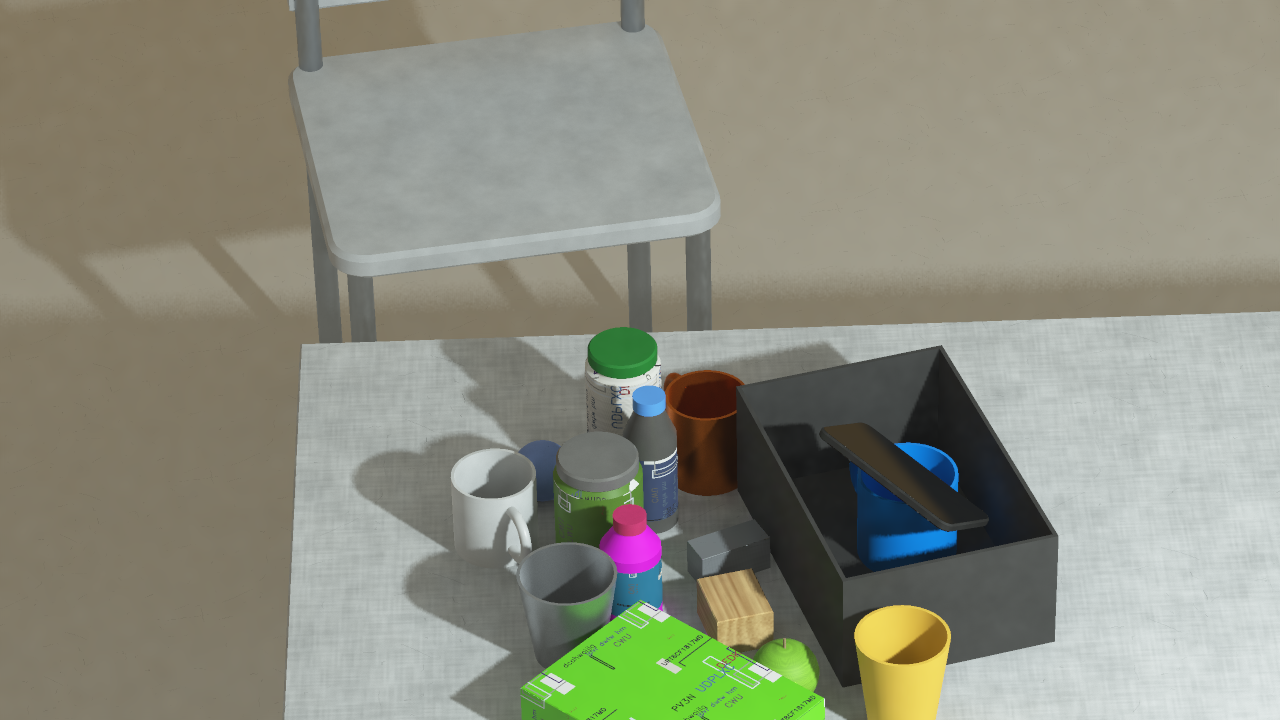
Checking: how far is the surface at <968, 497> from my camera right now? 4.55 m
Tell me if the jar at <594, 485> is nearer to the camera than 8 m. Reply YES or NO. YES
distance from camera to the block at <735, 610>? 4.37 m
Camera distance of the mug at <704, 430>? 4.52 m
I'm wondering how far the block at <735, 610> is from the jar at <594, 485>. 0.17 m
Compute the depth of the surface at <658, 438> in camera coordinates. 4.47 m
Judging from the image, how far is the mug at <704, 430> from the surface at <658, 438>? 0.07 m
